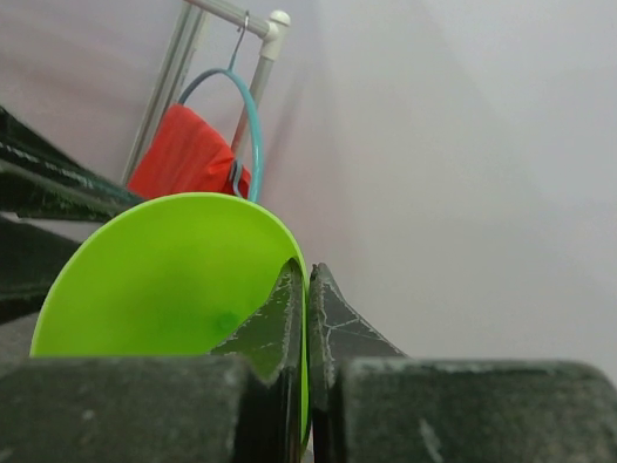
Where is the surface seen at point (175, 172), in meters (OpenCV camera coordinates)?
(-0.178, -0.079, 0.614)

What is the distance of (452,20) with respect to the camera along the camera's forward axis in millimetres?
598

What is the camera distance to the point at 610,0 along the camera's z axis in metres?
0.514

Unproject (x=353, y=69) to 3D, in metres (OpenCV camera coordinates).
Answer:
(0.067, -0.240, 0.672)

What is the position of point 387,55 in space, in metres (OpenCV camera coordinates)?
(0.113, -0.251, 0.645)

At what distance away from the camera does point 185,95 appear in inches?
29.46

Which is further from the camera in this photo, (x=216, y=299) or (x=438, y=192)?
(x=438, y=192)

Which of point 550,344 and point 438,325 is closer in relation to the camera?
point 550,344

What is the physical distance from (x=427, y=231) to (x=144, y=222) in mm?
539

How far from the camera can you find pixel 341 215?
69.1 centimetres

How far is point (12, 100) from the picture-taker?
64.2 cm

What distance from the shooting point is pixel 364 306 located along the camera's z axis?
0.682 m

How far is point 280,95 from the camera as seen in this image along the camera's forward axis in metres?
0.736

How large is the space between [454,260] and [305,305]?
54.6 centimetres

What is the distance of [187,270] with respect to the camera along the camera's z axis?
0.155m

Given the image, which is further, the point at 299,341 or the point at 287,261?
the point at 287,261

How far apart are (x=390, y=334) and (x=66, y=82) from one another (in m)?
0.616

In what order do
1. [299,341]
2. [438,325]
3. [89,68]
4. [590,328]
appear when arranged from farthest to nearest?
[89,68], [438,325], [590,328], [299,341]

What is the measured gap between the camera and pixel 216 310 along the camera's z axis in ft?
0.555

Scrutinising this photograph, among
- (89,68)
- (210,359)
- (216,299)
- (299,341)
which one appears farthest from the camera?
(89,68)

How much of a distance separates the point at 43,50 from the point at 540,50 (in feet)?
2.188

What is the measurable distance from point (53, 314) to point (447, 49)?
0.605 meters

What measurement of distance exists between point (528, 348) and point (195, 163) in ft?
1.580
